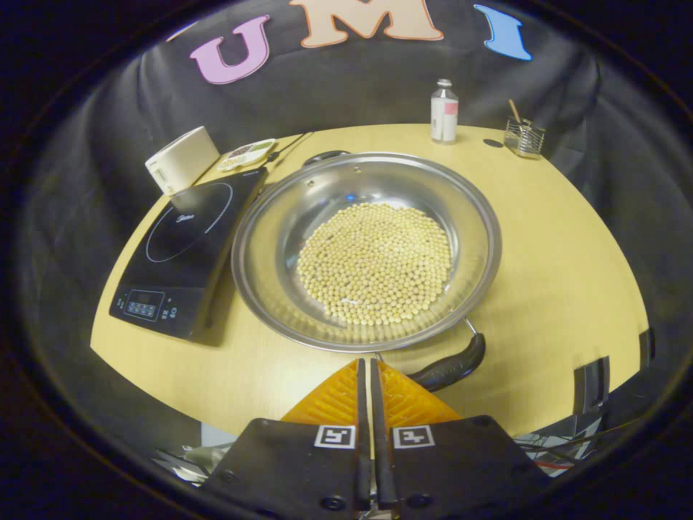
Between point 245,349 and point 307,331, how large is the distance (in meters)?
0.108

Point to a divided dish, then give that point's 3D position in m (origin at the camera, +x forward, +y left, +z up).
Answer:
(247, 152), at (0.564, 0.291, 0.350)

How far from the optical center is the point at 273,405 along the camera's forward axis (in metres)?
0.188

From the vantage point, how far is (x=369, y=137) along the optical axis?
51.9cm

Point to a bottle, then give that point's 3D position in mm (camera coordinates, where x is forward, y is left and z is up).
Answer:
(443,111), at (373, -199, 368)

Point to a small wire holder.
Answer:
[524,137]

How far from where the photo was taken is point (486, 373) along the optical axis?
17.0 centimetres

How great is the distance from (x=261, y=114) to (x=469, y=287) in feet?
2.449

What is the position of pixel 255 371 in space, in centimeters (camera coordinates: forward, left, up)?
(21.5, 10.3, -13.7)

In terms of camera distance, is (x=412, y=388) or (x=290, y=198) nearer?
(x=412, y=388)

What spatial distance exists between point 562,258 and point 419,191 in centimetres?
24.1

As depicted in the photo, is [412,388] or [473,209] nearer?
[412,388]

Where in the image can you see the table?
(576,238)

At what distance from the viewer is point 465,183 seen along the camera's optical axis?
0.233 metres

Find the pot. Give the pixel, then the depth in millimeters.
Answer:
(367, 249), 275 millimeters

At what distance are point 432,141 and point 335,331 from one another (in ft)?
1.718

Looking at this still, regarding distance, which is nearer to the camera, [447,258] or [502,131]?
[447,258]

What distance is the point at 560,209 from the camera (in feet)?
0.918

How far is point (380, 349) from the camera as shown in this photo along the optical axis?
0.152m

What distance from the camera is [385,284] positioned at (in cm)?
24.3

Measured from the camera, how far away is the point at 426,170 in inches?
10.48

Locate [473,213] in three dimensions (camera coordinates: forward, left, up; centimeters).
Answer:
(22.5, -13.8, 6.0)

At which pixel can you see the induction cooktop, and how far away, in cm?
(182, 249), 28.1 cm
